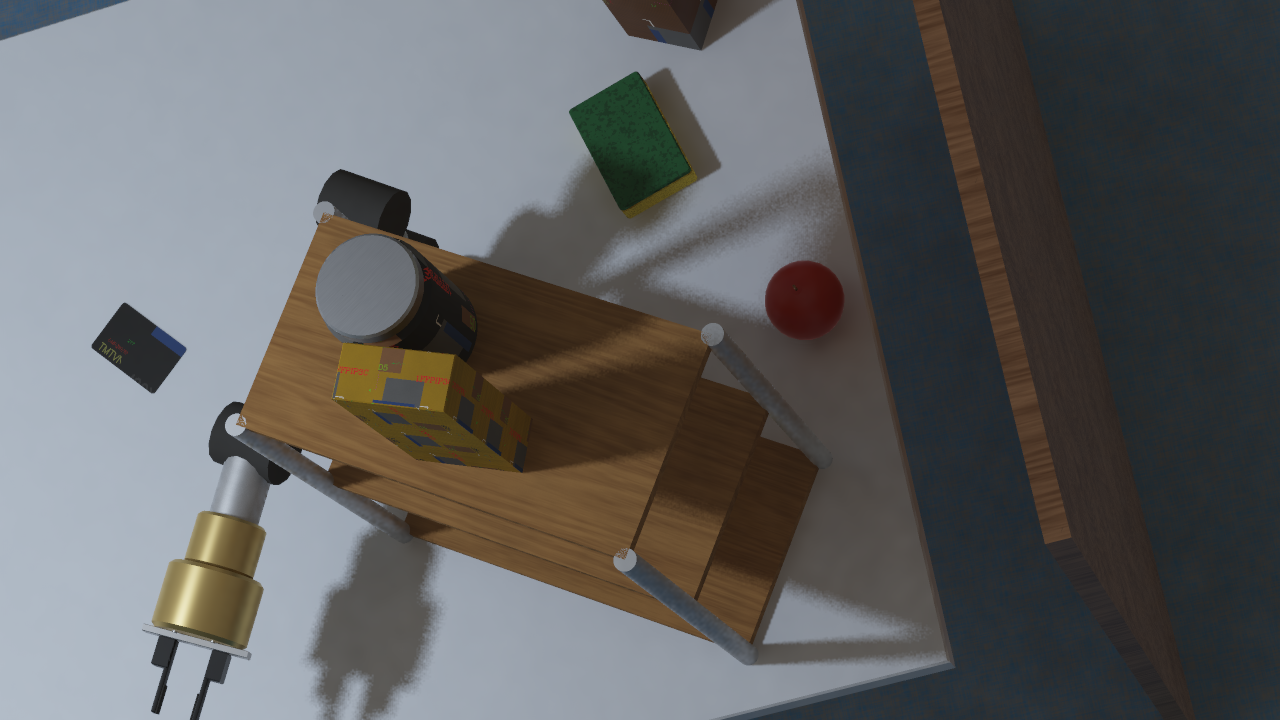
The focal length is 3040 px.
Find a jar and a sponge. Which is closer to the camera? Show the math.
Jar: pixel (393, 298), depth ≈ 224.2 cm
Sponge: pixel (632, 145), depth ≈ 276.9 cm
Depths: 224.2 < 276.9
Answer: jar
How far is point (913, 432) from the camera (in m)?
3.28
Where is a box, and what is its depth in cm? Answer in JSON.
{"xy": [432, 406], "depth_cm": 215.5}
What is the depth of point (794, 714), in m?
3.23
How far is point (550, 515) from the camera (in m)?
2.30
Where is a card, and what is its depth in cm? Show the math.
Location: (138, 348)
Edges: (122, 370), (155, 325)
Span in pixels = √((155 - 122)² + (370 - 325)²) = 56 px
True span ≈ 5.3 cm
Depth = focal length × true span / span in pixels = 3040 × 5.3 / 56 = 287.7 cm
